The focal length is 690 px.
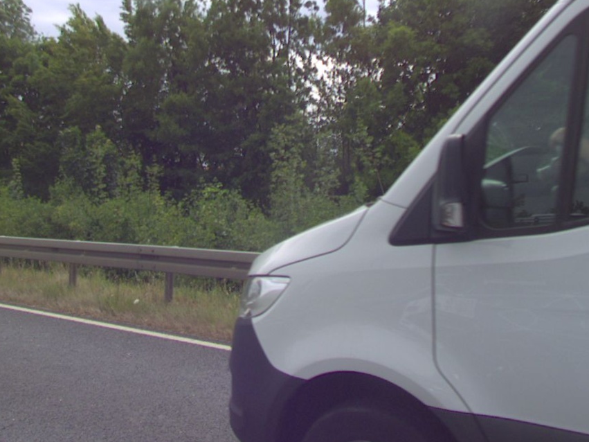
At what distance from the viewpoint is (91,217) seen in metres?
12.6

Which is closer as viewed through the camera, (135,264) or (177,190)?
(135,264)

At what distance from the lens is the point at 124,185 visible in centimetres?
1270

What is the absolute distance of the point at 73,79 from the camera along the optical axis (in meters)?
23.8

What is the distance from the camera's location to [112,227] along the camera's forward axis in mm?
12644

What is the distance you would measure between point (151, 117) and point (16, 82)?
5978mm

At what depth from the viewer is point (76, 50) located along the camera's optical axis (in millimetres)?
25733

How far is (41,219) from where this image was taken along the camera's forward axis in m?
13.8

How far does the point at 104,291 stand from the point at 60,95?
15.6m

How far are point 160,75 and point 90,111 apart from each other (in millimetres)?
3397

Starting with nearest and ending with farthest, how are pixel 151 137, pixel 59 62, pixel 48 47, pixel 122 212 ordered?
pixel 122 212
pixel 151 137
pixel 59 62
pixel 48 47

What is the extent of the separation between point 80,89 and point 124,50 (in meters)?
2.75

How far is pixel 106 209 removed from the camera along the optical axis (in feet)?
45.7

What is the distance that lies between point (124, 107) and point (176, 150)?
246 cm

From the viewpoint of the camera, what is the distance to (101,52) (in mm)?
25753

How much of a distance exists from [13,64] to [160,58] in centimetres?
815

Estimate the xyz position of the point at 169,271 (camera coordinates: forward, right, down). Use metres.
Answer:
(8.09, -1.53, 0.58)

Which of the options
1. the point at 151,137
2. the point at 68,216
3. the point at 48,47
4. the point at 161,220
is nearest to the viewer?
the point at 68,216

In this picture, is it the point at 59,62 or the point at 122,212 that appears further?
the point at 59,62

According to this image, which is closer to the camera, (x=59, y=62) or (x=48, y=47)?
(x=59, y=62)

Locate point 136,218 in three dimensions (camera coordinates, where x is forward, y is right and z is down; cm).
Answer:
(1205, -287, -3)

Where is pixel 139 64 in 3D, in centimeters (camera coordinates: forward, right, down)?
(2122, -500, -479)

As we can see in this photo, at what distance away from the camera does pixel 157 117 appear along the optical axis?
22.2 meters
